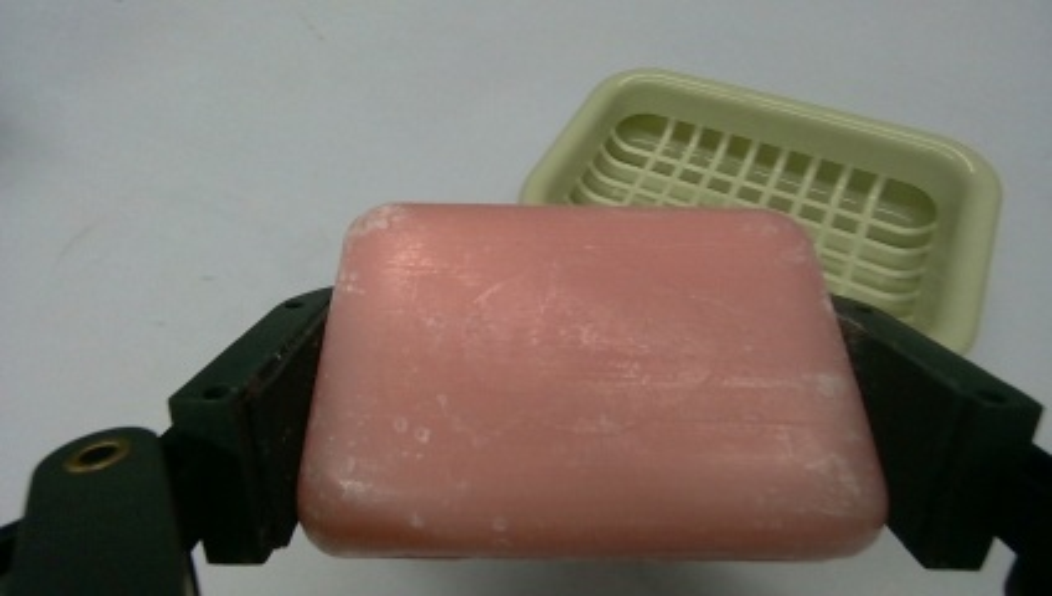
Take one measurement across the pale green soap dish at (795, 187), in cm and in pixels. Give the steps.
Real span ≈ 12.1 cm
Opposite edges: (573, 114), (988, 258)
Apparent span = √((988 - 573)² + (258 - 114)²) = 439 px
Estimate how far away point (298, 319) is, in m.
0.08
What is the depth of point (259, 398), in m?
0.07
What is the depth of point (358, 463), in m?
0.06
